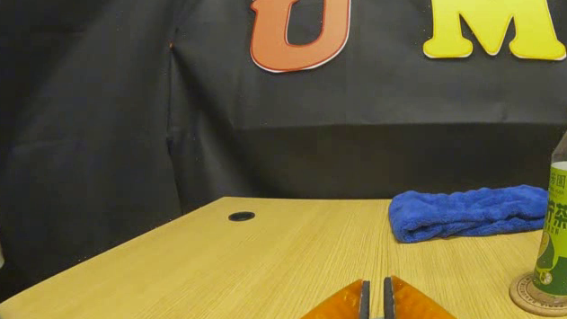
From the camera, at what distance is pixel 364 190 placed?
590 millimetres

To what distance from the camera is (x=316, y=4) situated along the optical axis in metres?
0.632

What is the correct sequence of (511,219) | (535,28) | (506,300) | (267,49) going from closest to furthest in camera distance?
(506,300)
(511,219)
(535,28)
(267,49)

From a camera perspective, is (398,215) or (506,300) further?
(398,215)

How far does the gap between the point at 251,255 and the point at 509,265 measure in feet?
1.052

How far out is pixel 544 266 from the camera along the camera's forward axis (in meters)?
0.141

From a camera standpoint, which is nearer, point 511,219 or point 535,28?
point 511,219

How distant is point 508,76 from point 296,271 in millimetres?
560

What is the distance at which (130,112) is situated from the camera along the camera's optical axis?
2.340 ft

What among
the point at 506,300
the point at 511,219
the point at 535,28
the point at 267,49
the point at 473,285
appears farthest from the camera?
the point at 267,49

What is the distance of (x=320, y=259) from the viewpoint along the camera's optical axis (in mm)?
335

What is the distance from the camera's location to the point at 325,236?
16.02 inches

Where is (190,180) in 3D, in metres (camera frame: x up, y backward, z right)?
(-0.063, -0.808, -0.276)

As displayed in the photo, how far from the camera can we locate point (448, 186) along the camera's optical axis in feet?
1.655

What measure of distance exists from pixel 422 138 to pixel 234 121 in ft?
1.491

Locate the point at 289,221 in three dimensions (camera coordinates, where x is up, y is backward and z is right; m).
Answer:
(-0.123, -0.497, 0.008)

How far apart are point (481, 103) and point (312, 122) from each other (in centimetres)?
36.1

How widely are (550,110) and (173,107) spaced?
95.0 centimetres

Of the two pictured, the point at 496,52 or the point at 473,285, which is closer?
the point at 473,285

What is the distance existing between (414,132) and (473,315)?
1.417ft

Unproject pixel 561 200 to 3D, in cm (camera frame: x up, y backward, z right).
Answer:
(-3.4, -13.1, 19.4)

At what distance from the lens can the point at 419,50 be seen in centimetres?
51.5

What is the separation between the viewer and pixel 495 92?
43.9cm
